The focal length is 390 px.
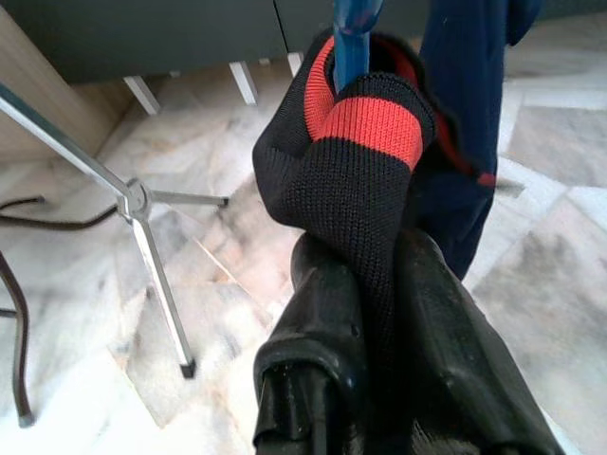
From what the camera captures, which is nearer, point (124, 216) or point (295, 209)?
point (295, 209)

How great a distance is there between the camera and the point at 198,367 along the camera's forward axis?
0.80 meters

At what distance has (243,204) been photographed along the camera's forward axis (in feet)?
3.47

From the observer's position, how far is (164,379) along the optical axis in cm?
80.1

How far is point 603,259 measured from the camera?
750 mm

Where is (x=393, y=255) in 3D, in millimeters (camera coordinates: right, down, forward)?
(16, 6, 68)

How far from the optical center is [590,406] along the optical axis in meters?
0.61

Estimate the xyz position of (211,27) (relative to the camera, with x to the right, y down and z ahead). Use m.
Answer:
(-0.246, -0.510, 0.983)

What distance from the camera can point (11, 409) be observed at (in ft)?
2.77

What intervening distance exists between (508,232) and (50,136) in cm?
87.8

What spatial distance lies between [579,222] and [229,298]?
786mm

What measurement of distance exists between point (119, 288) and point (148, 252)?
34.0cm

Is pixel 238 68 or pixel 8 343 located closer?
pixel 8 343

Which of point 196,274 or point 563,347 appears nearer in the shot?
point 563,347

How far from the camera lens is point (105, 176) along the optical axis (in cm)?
64.9

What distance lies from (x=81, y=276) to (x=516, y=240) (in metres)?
1.11

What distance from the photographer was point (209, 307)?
883 mm

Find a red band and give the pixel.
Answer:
(366,141)
